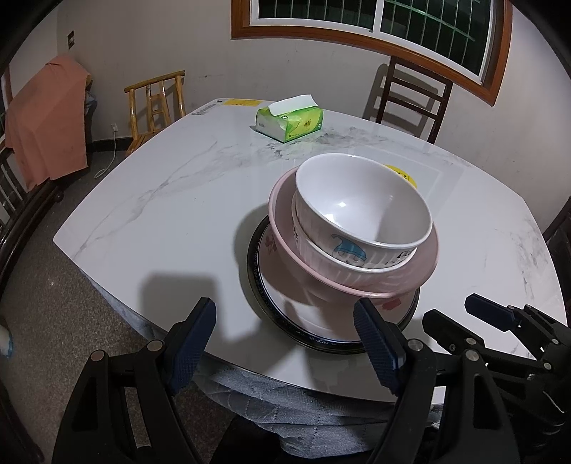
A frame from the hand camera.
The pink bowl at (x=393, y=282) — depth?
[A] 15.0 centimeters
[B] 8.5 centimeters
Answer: [A]
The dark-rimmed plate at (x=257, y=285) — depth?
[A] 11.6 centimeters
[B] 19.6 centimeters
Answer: [B]
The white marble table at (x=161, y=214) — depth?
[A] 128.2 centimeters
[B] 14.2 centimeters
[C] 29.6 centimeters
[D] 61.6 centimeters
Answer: [C]
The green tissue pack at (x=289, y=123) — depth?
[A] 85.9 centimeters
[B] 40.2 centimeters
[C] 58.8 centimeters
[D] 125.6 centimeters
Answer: [B]
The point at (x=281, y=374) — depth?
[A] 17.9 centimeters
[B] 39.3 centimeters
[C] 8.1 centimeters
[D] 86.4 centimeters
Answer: [A]
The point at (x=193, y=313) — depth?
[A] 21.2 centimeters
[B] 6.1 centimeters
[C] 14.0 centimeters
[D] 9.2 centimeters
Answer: [D]
